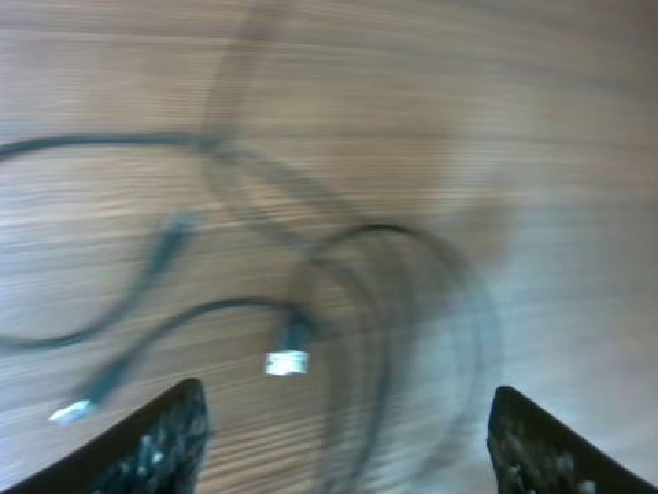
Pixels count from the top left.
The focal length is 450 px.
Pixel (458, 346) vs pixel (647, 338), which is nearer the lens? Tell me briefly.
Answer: Pixel (458, 346) is closer.
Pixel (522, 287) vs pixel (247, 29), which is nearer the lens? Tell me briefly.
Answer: Pixel (247, 29) is closer.
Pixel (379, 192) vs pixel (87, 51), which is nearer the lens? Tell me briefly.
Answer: Pixel (87, 51) is closer.
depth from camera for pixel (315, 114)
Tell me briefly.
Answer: Approximately 291 mm.
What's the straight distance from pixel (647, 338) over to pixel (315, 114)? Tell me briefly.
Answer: Roughly 396 mm.
